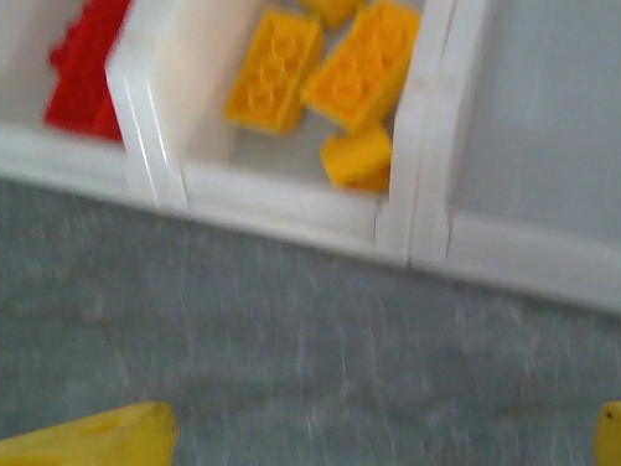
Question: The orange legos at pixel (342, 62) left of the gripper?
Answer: yes

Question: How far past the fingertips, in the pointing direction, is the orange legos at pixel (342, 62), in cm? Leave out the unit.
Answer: 17.4

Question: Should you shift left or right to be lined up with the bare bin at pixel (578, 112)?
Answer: right

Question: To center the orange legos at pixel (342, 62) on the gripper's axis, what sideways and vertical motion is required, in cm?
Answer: 2.0 left, 5.0 up

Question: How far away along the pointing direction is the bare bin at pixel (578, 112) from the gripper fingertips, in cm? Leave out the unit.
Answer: 17.9

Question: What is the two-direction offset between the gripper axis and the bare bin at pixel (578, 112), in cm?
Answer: 9.7 right, 2.6 up

